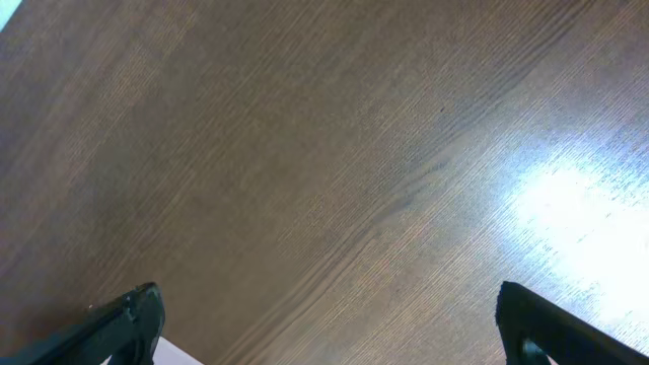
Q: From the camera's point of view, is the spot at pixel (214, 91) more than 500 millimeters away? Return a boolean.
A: False
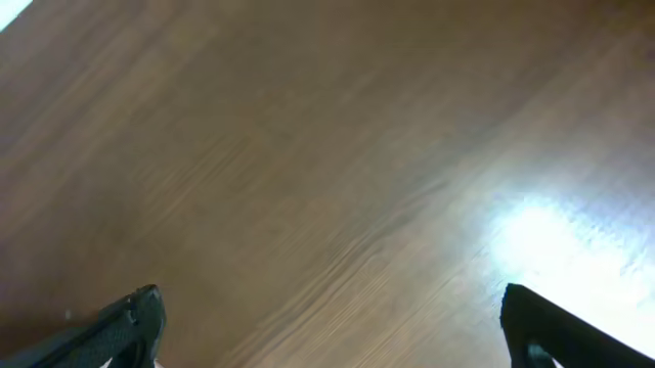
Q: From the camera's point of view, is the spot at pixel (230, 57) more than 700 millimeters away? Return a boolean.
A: False
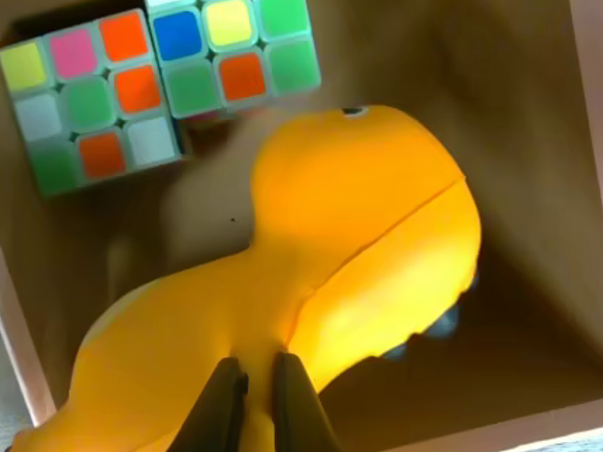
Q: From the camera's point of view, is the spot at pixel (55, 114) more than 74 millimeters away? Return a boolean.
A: True
